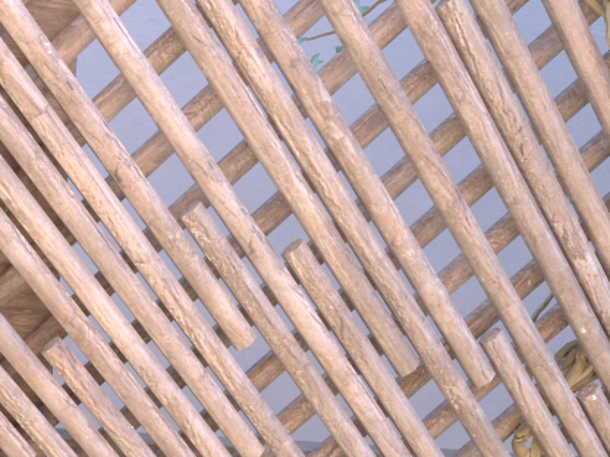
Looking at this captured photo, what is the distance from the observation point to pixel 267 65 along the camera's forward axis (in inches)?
63.4

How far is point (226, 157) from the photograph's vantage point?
5.49 feet

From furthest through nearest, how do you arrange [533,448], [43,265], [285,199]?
1. [533,448]
2. [285,199]
3. [43,265]

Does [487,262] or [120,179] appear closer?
[120,179]

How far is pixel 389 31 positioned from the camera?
5.66 ft

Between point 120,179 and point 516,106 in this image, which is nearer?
point 120,179

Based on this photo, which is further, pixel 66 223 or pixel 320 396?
pixel 320 396

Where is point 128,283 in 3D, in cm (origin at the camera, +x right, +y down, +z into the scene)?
(-22, 6, 156)

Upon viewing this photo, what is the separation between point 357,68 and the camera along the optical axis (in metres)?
1.67

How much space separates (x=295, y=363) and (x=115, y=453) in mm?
266

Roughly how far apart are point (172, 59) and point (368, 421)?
518 millimetres

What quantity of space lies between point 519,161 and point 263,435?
0.48m

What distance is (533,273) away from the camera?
1845 mm

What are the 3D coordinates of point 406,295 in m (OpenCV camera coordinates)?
(0.14, 0.09, 1.71)

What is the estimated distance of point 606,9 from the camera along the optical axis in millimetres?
1773

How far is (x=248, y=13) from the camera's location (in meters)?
1.61

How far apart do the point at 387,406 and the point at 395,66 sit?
1.61 m

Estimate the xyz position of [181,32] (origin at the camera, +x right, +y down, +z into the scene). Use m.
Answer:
(-0.15, -0.21, 1.57)

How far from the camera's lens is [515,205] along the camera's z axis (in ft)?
5.76

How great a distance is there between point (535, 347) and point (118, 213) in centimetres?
62

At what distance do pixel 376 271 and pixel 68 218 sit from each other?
1.35 feet

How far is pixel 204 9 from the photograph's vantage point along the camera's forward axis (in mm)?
1582

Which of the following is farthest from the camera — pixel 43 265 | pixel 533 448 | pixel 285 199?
pixel 533 448
